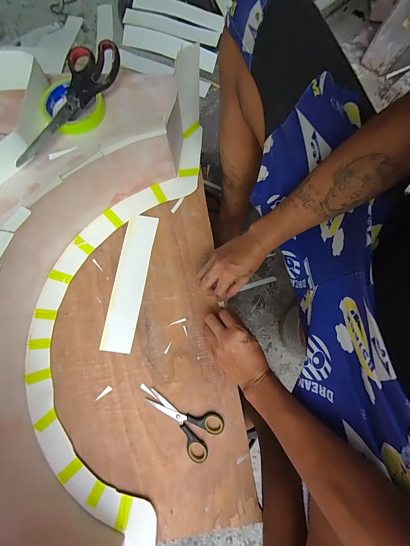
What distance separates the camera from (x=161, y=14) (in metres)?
0.864

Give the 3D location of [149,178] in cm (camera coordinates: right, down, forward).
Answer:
(-11.0, -18.8, 47.4)

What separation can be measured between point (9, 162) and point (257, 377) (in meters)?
0.478

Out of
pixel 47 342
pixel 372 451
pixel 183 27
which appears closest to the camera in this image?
pixel 372 451

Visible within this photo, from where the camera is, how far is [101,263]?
0.472 m

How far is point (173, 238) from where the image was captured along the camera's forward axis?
0.488 metres

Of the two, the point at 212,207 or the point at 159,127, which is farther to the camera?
the point at 212,207

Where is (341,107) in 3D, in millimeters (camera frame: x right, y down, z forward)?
(169, -205, 296)

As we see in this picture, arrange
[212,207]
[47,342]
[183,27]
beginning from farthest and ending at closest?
[183,27], [212,207], [47,342]

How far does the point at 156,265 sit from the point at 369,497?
0.422 metres

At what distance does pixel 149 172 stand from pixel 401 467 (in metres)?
0.551

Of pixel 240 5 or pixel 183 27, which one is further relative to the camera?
pixel 183 27

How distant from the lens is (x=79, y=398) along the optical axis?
412 mm

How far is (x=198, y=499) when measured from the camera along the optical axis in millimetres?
382

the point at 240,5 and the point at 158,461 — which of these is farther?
the point at 158,461

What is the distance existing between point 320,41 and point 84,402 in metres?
0.622

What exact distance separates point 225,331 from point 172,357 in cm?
12.4

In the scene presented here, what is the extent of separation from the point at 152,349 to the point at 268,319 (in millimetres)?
376

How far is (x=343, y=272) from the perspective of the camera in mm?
324

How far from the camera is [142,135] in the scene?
0.382 metres

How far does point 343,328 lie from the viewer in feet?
1.057

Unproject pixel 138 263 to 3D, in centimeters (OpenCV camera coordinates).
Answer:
(-13.0, -1.9, 46.9)

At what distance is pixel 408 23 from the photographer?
743 millimetres
